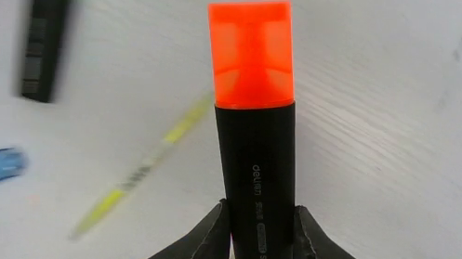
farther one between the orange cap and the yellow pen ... The yellow pen
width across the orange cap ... 3 cm
